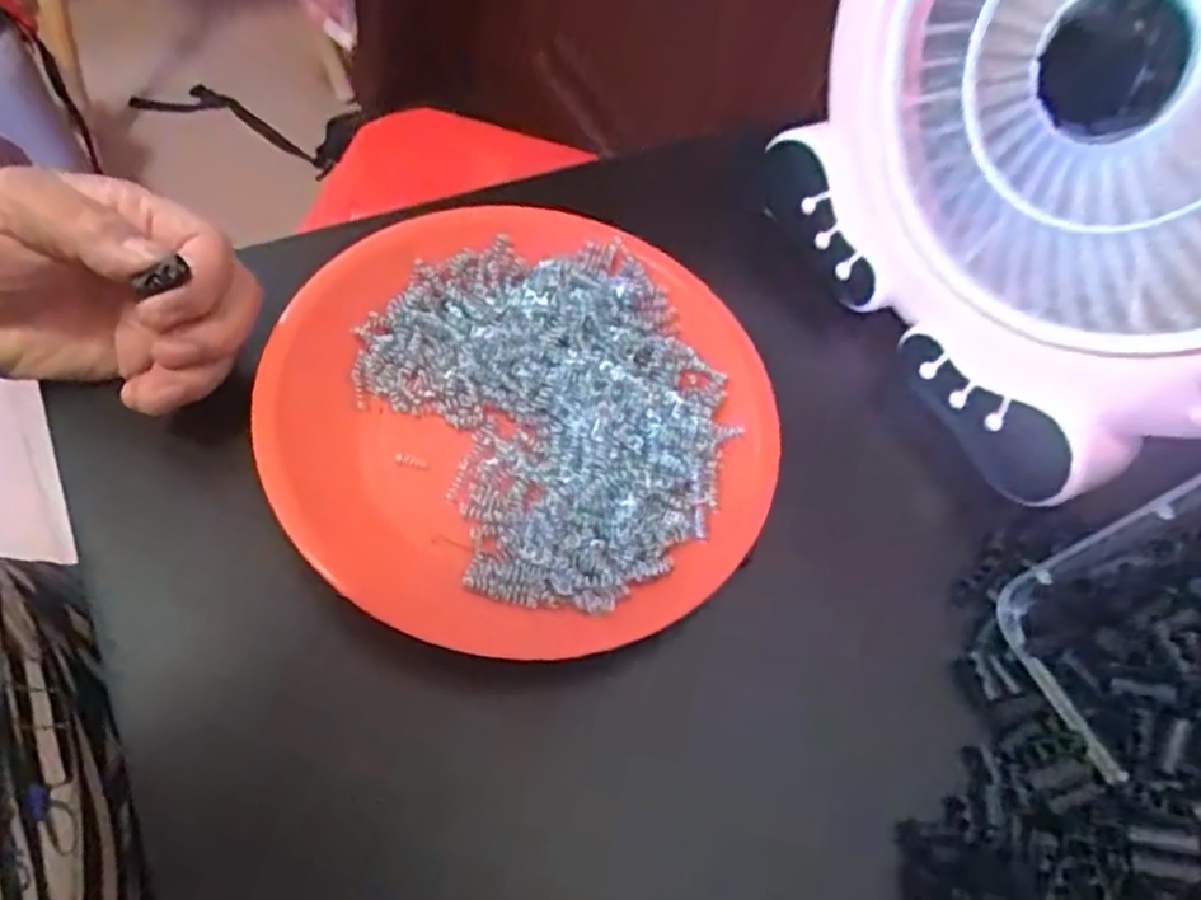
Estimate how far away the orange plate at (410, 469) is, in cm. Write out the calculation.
Edges: (249, 432), (781, 432)
Actual size ≈ 20.8 cm
Size in the image = 781 - 249 = 532 px
Focal length ≈ 830 px
Depth = focal length × actual size / size in the image = 830 × 20.8 / 532 = 32.5 cm
